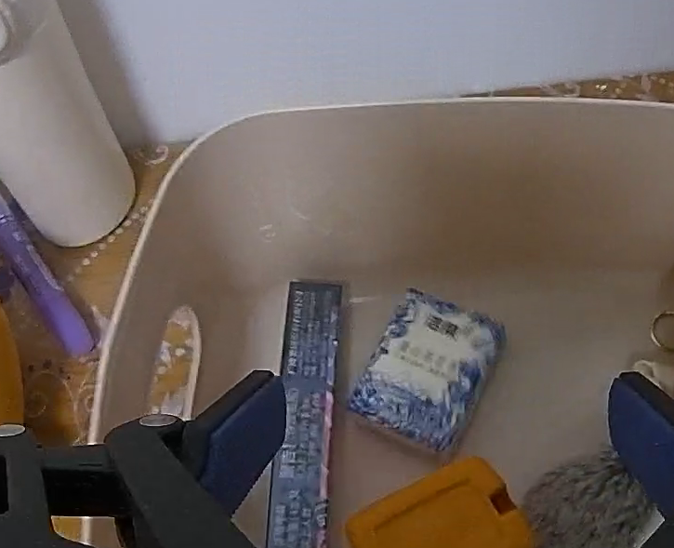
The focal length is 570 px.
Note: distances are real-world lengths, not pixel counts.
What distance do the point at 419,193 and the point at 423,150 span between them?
0.081 feet

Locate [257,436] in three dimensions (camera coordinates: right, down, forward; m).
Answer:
(-0.018, 0.035, 0.121)

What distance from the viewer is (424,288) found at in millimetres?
277

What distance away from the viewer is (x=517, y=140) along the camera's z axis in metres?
0.209

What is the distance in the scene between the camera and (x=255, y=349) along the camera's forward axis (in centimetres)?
27.6

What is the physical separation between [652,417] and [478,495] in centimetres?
10.1

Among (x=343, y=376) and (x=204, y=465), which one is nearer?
(x=204, y=465)

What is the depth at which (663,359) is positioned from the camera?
24.2 cm

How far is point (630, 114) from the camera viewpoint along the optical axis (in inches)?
7.53

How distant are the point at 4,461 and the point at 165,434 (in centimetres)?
3.1

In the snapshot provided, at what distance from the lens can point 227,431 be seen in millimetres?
108

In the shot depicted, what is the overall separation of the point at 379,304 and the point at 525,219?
83 millimetres

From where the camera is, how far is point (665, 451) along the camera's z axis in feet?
0.299

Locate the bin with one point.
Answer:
(526,131)

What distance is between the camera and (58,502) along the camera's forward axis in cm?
8.9

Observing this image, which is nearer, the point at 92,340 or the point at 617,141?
the point at 617,141

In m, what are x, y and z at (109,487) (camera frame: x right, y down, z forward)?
(-0.040, 0.037, 0.090)

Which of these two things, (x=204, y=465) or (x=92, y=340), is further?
(x=92, y=340)
